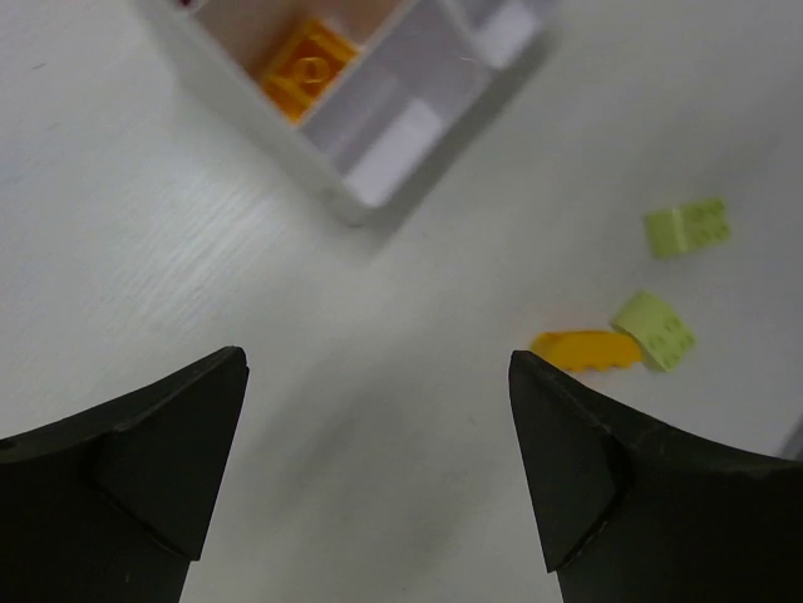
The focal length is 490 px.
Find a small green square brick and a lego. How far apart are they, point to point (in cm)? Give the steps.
Small green square brick: pixel (648, 319), depth: about 31.7 cm
Lego: pixel (579, 351), depth: about 29.7 cm
Gap across the image: about 5.6 cm
Depth gap = 31.7 - 29.7 = 2.0 cm
Total distance = sqrt(gap across the image^2 + depth gap^2) = sqrt(5.6^2 + 2.0^2) = 5.9 cm
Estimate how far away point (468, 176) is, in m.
0.314
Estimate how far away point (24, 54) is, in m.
0.270
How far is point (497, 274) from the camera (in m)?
0.318
